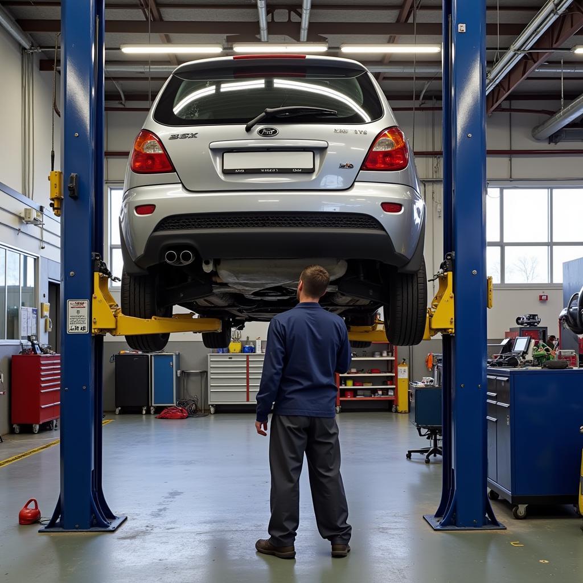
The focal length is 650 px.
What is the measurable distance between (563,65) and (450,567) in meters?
9.92

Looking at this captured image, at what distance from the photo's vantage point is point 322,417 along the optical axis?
126 inches

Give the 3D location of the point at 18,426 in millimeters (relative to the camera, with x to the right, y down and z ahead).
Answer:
(-3703, 1834, 8859)

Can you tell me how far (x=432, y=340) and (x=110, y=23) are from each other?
7.60m

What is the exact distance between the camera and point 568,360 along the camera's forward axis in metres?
4.97

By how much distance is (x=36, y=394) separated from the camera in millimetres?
8688

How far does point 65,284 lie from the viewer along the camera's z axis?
3656 mm

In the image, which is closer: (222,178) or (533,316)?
(222,178)

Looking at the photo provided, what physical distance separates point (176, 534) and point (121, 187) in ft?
31.3

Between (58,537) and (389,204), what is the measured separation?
101 inches

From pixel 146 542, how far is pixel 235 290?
1.47 metres

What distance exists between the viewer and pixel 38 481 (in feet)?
18.0

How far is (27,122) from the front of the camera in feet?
33.1

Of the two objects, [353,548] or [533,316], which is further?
[533,316]

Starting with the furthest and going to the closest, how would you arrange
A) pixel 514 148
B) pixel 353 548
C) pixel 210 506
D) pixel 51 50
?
pixel 514 148 > pixel 51 50 > pixel 210 506 > pixel 353 548

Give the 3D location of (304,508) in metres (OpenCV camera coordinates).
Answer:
(0.09, 1.48, 4.45)

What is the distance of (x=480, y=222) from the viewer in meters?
3.77

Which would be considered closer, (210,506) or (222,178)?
(222,178)

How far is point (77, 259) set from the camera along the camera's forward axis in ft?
12.1

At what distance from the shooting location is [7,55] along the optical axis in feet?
31.1

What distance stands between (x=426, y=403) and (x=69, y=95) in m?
4.53

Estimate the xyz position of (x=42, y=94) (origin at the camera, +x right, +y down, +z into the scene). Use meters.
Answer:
(-4.15, -3.28, 10.89)

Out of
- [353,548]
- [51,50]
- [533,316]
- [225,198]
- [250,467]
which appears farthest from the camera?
[51,50]
